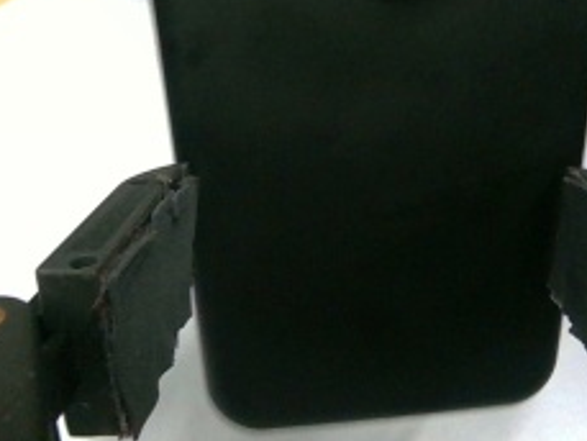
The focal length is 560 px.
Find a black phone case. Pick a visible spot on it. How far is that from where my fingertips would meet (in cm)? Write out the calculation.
Where the fingertips would meet: pixel (370, 222), depth: about 11.4 cm
Black phone case: pixel (378, 6), depth: about 9.3 cm
Forward = object depth - fingertip depth = 9.3 - 11.4 = -2.1 cm
Right of the fingertips: about 0.0 cm
Down from the fingertips: about -3.7 cm
Total distance = sqrt(forward^2 + right^2 + down^2) = sqrt((-2.1)^2 + 0.0^2 + (-3.7)^2) = 4.3 cm
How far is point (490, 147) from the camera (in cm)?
9.8
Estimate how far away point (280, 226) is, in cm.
10.1
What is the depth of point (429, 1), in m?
0.086
